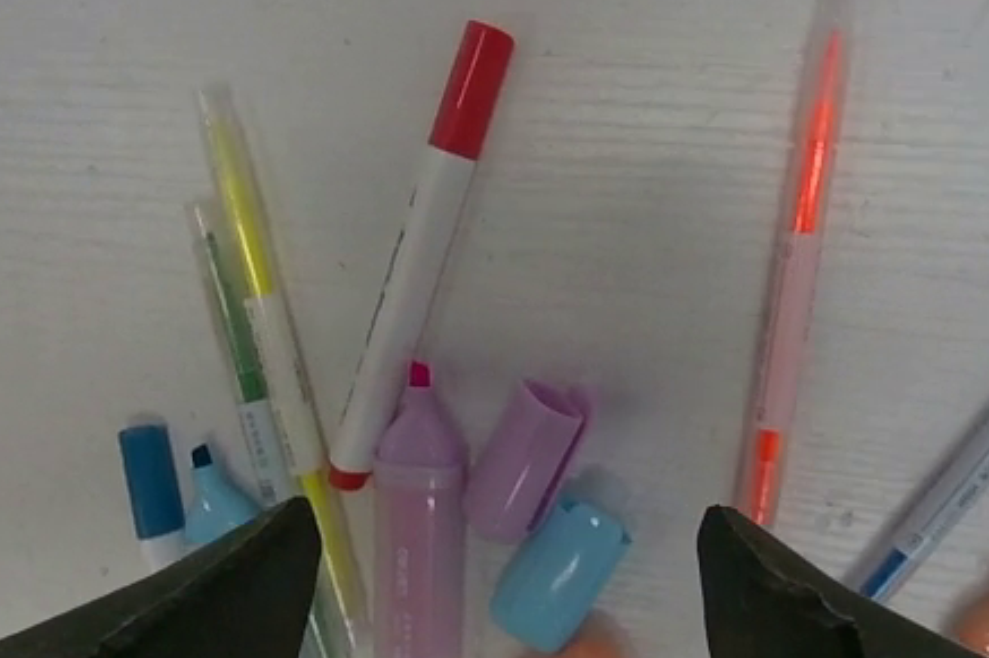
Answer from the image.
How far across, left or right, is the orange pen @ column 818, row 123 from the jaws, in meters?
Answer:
0.069 meters right
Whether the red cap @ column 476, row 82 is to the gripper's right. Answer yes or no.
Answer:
no
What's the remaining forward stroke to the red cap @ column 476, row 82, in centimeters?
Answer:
11.6 centimeters
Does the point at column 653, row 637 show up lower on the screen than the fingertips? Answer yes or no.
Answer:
yes
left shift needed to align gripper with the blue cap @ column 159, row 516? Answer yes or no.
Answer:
yes
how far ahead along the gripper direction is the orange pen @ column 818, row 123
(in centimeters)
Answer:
10.4 centimeters
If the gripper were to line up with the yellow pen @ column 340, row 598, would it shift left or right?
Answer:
left
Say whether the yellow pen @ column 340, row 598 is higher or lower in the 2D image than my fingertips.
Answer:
lower
